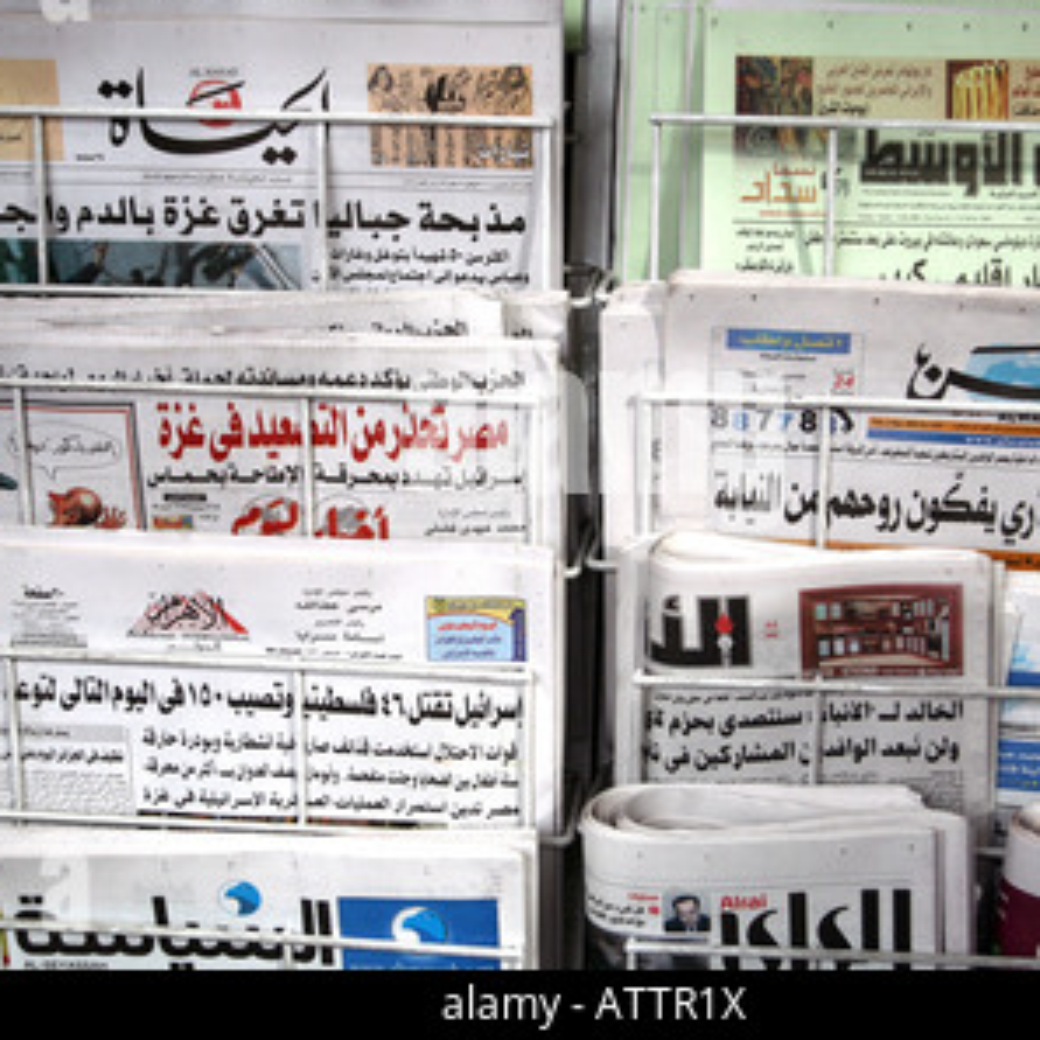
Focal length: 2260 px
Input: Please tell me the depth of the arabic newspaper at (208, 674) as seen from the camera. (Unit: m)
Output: approximately 1.23 m
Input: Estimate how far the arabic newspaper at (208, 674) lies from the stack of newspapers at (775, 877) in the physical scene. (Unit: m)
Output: approximately 0.32 m
